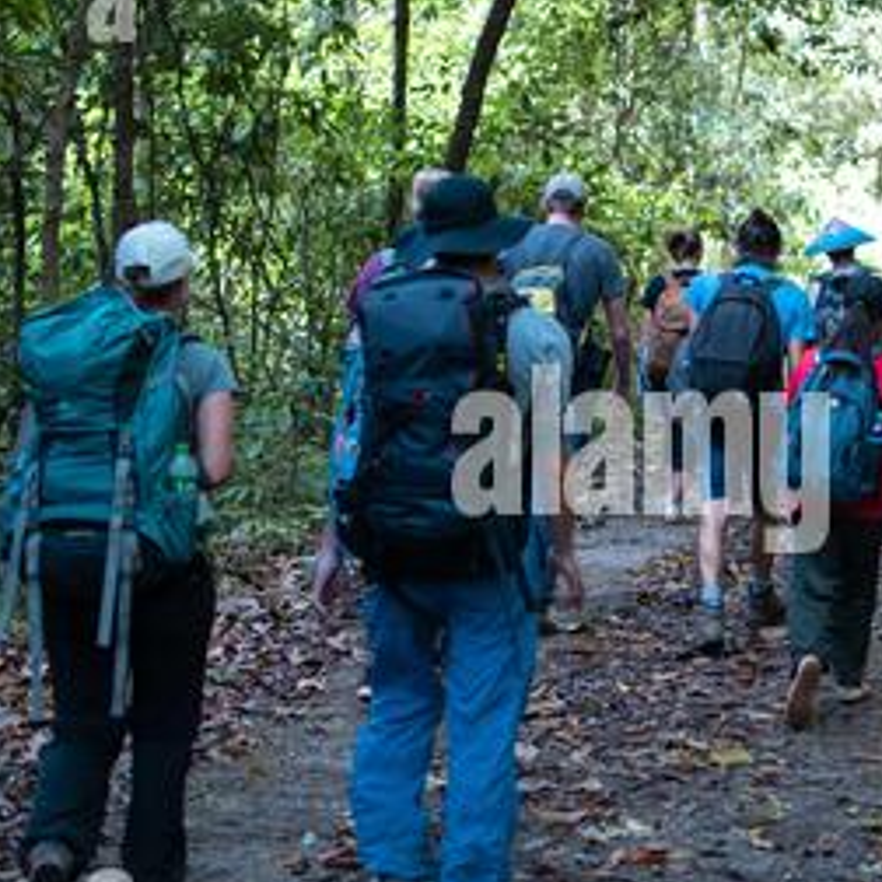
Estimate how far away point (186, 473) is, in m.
5.79
